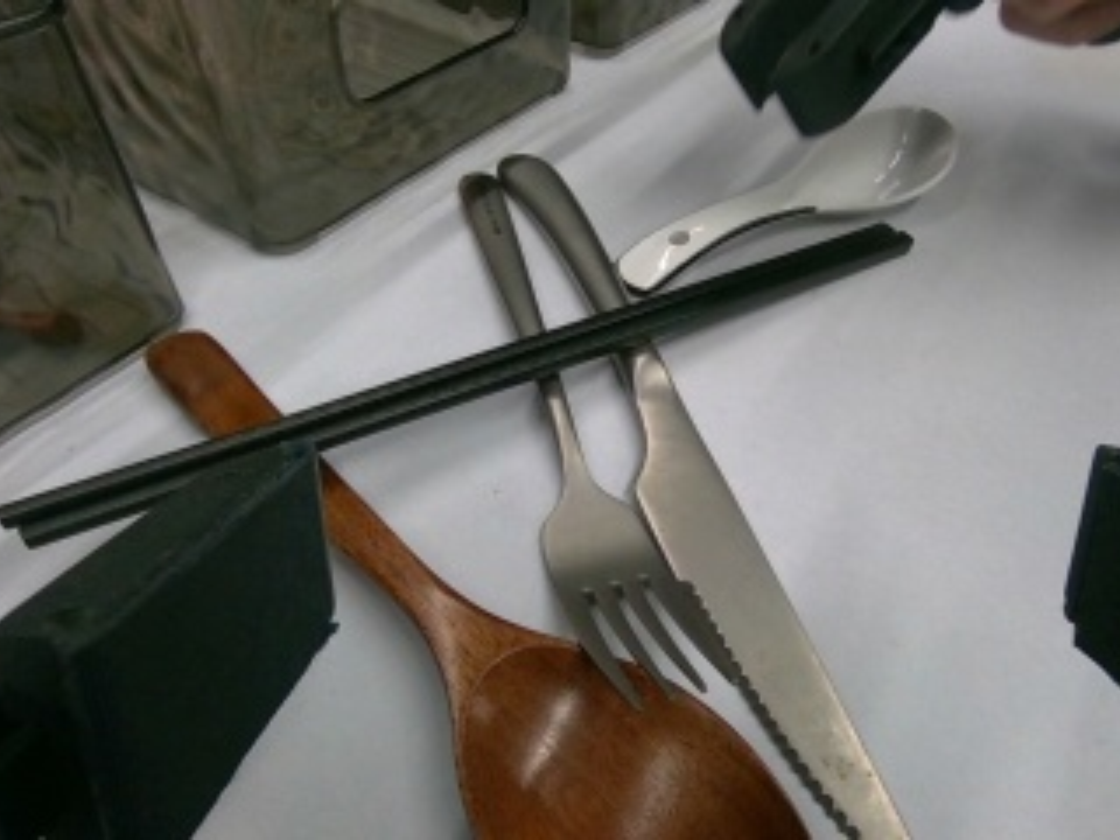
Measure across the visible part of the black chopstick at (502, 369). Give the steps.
True size ~ 23.6 cm
Endpoints: (12, 527), (909, 239)
Size in pixels = sqrt((909 - 12)**2 + (527 - 239)**2) = 942 px
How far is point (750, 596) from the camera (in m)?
0.15
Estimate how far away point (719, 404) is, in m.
0.19
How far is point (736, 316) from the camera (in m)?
0.21
